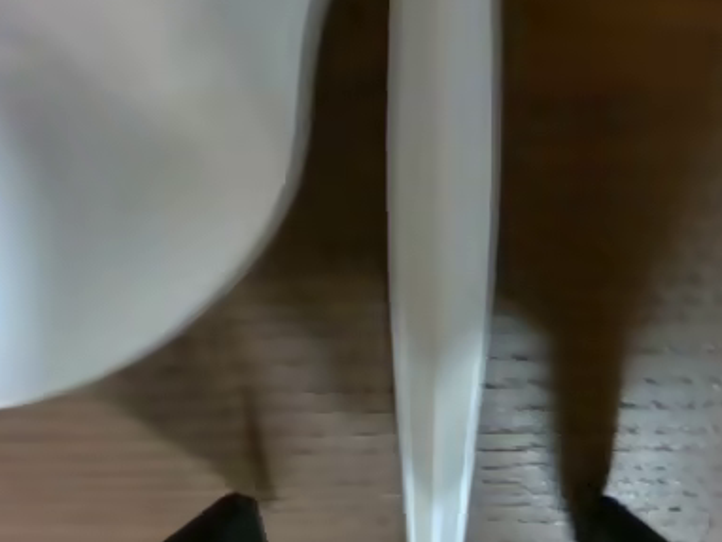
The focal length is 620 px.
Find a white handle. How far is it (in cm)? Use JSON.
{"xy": [439, 254], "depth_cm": 7.1}
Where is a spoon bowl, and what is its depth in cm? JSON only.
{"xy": [50, 180], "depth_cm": 6.0}
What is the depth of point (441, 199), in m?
0.068
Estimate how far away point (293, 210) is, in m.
0.071
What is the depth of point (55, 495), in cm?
10.2
